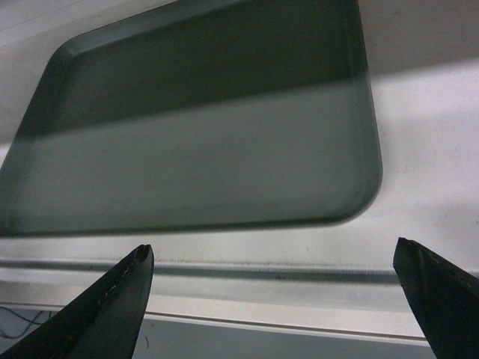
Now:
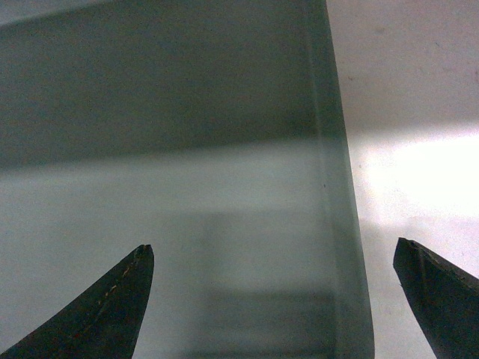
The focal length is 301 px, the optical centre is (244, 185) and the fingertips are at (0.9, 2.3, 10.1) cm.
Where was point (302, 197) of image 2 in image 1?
[341, 114]
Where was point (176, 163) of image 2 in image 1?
[262, 101]
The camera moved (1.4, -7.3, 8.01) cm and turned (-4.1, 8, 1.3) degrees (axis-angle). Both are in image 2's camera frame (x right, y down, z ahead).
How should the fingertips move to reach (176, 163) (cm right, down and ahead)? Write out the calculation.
In image 1: (262, 101)
Lens distortion: small
Without the rotation = (262, 101) rotated by (4.1, -8, -1.3) degrees = (218, 77)
Parallax in y = 77 - 163 = -86 px
Pixels from centre = 77 - 185 = -108 px
Depth = (focal length * move down - pixels from centre * move ahead) / parallax = (301 * (-7.3) - (-108) * 8.01) / (-86) = (-2197.3 - (-865.08)) / (-86) = -1332.22 / (-86) = 15.5 cm
Right of the camera = (x - centre x) * depth / focal length = (176 - 244) * 15.5 / 301 = -3.5 cm
Down from the camera = (y - centre y) * depth / focal length = (163 - 185) * 15.5 / 301 = -1.1 cm
Offset = (right, down, depth) - fingertips = (-3.5, -1.1, 15.5) - (0.9, 2.3, 10.1) = (-4.4, -3.4, 5.4) cm
If I closed now, would that point be between the fingertips? no
